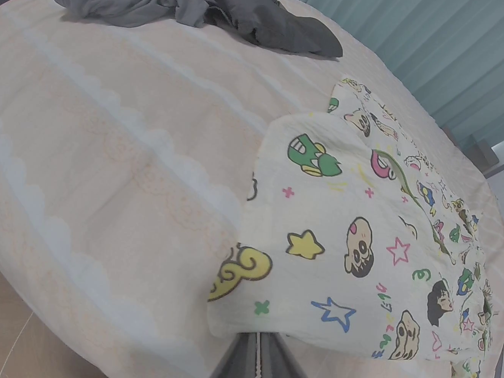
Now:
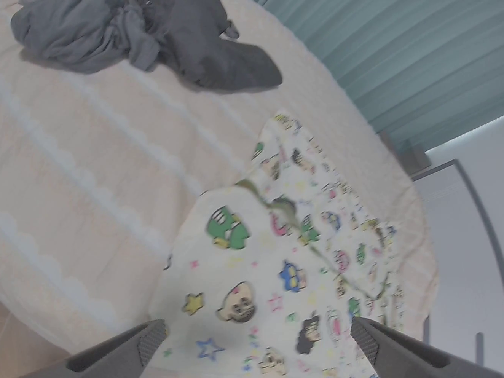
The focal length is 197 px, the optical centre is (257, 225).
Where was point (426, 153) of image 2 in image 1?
[492, 149]
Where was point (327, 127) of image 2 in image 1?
[396, 107]
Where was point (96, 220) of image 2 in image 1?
[111, 144]
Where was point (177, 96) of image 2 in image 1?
[231, 46]
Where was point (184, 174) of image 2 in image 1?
[242, 109]
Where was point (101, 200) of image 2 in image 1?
[123, 122]
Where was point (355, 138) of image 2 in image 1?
[423, 125]
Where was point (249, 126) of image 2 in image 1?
[316, 83]
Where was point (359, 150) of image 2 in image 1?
[430, 137]
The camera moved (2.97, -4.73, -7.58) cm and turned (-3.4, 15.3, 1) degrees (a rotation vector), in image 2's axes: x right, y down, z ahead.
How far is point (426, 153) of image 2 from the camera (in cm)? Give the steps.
In image 1: (492, 149)
Lens distortion: too large to triangulate
Depth ≈ 129.2 cm
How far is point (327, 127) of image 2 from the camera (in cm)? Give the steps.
In image 1: (396, 107)
Lens distortion: too large to triangulate
Depth ≈ 54.0 cm
